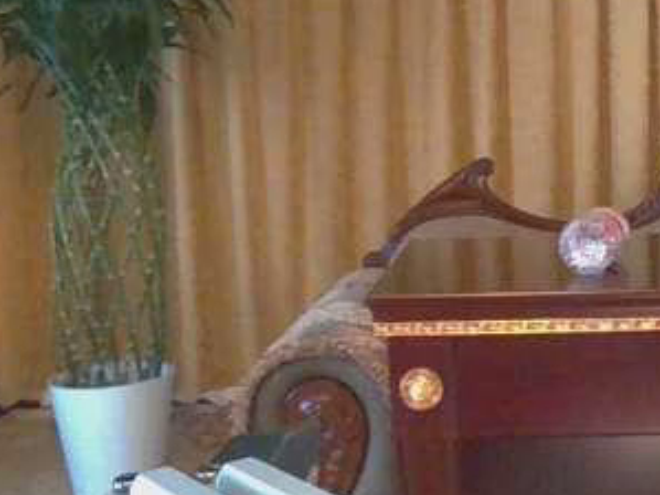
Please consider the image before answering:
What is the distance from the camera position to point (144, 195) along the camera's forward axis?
2.559 metres

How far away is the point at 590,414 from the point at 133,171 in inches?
73.64

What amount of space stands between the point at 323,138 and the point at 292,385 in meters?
1.564

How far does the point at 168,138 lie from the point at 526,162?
121.7 centimetres

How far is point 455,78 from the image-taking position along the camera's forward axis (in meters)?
2.907

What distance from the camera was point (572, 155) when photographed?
287.3 centimetres

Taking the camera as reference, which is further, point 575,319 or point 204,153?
point 204,153

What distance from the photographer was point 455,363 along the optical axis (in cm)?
87.5

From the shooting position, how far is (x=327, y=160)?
302.9cm

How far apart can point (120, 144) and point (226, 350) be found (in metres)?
0.954

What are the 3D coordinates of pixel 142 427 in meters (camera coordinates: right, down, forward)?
(-0.488, 0.480, 2.447)

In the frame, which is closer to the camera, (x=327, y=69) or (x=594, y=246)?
(x=594, y=246)

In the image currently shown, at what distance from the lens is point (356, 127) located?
2.994 metres

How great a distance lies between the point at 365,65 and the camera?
9.704 ft

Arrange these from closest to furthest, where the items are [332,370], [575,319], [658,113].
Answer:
[575,319] < [332,370] < [658,113]

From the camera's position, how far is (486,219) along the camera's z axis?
7.856ft

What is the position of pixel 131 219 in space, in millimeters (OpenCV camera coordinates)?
(-546, -79, 2579)

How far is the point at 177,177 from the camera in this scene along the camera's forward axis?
3.085 metres

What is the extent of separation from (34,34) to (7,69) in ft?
2.643

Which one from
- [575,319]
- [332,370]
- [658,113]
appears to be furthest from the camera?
[658,113]

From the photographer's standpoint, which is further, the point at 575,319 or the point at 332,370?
the point at 332,370

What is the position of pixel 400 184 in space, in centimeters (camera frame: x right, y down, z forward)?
(24.8, -21.7, 299.5)

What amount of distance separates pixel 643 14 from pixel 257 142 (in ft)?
4.509
